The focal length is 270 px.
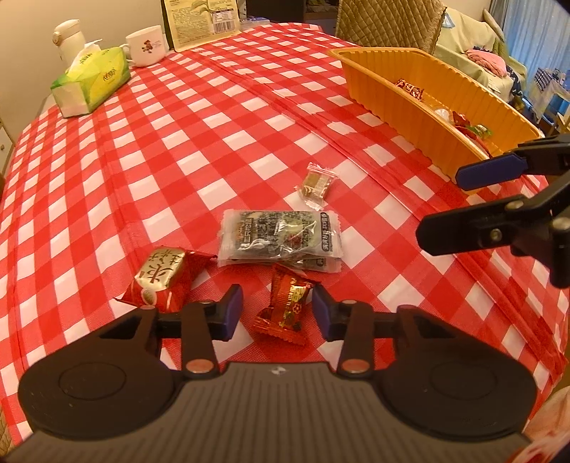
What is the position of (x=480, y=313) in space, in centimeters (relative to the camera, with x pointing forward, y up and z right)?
(15.9, -7.1, 16.2)

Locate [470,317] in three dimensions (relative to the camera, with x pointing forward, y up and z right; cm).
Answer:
(15.9, -7.2, 15.0)

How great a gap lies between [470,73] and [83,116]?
2083 millimetres

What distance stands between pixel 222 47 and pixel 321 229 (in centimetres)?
53.7

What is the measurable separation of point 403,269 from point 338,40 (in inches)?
23.94

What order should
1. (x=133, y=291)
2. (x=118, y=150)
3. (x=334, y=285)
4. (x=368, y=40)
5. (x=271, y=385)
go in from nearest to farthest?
(x=271, y=385) < (x=133, y=291) < (x=334, y=285) < (x=118, y=150) < (x=368, y=40)

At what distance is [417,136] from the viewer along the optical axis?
257mm

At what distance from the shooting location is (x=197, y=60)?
44.3 centimetres

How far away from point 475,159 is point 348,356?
22.4 centimetres

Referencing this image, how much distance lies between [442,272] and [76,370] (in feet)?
0.752

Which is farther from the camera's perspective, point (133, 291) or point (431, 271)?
point (431, 271)

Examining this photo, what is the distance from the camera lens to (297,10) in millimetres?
918

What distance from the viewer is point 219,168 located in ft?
0.826

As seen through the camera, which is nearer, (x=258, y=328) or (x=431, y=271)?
(x=258, y=328)

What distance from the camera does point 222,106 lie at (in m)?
0.322

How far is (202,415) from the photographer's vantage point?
1.68 inches

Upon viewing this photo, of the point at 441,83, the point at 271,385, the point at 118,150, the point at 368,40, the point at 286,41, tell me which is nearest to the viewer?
the point at 271,385

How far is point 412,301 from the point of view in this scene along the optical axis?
0.561 ft

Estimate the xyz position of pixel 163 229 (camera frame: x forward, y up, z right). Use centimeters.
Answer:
(21.0, -0.3, -9.7)

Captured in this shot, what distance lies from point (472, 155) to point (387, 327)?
0.638 ft

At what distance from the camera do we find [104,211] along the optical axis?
0.221m

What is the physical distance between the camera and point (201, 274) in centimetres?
18.6

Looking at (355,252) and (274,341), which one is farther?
(355,252)
